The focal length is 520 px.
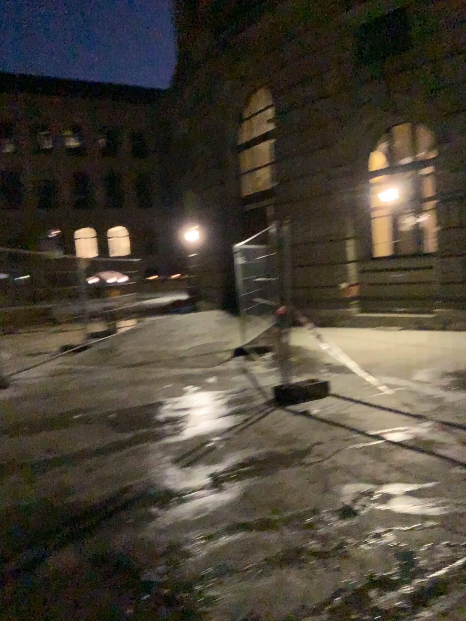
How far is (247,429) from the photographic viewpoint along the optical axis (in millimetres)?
4746

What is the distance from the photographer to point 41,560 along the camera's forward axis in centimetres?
271

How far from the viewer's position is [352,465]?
3.77 metres

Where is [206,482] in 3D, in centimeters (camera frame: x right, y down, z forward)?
(-18, 126, 363)

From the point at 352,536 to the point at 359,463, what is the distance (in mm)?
1051

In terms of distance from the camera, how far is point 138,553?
2740mm

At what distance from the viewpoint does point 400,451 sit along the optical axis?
3982 millimetres

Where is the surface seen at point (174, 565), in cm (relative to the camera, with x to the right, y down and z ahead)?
(-29, 132, 261)

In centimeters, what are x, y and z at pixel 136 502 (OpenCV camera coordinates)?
(-63, 129, 337)

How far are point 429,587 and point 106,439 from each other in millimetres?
3133

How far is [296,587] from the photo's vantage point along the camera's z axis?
239cm

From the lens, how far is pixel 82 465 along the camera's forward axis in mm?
4078

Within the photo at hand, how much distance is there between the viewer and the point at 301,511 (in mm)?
3117

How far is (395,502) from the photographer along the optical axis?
3.16 meters
